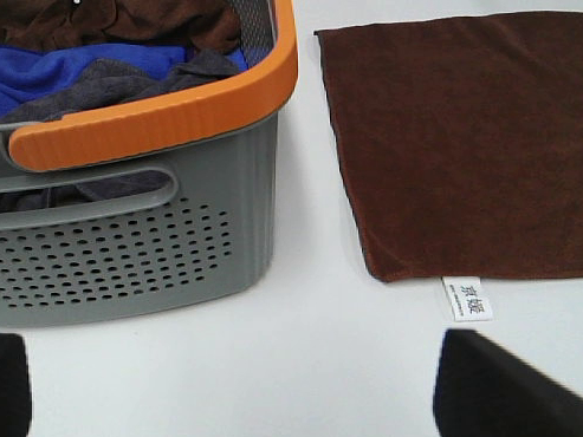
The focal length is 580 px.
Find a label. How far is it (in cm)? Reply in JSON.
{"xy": [466, 295], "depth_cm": 40.9}
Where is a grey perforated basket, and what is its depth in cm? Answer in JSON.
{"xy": [182, 242], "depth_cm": 35.4}
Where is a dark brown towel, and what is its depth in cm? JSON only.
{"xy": [472, 122], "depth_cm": 52.4}
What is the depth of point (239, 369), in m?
0.386
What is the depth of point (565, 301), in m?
0.404
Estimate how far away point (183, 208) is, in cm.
32.9
